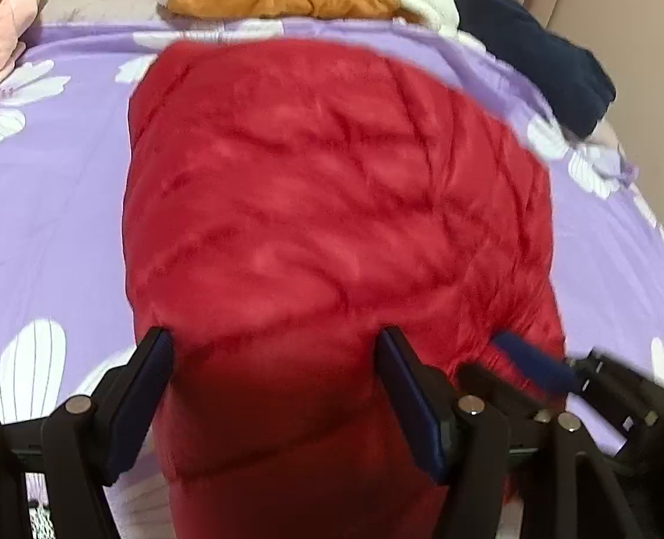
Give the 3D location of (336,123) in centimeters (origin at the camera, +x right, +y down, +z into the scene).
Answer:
(0.3, -5.6, 13.2)

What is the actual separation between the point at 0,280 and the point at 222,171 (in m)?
0.198

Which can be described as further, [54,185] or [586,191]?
[586,191]

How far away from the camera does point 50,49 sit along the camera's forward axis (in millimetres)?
320

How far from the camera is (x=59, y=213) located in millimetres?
214

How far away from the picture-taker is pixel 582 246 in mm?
344

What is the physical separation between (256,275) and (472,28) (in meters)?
0.583

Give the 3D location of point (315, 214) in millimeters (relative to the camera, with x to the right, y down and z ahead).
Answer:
(-5, -19, 120)

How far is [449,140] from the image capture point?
15.0 centimetres

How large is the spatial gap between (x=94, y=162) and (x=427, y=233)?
0.274 metres

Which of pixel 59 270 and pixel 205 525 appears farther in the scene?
pixel 59 270

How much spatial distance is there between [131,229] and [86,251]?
0.115 metres

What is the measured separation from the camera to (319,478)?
95 mm

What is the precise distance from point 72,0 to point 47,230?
0.425 m

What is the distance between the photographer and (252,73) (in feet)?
0.453

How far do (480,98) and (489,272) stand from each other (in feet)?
1.362

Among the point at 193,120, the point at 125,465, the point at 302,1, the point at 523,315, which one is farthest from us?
the point at 302,1

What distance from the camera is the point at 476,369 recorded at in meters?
0.149

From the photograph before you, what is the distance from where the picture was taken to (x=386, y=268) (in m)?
0.123

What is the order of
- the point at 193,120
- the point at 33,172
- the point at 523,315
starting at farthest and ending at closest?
the point at 33,172
the point at 523,315
the point at 193,120

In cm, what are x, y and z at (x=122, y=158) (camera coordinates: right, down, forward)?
(-17.7, -9.4, 26.0)

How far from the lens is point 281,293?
10.7cm

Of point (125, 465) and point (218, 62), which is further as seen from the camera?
point (218, 62)
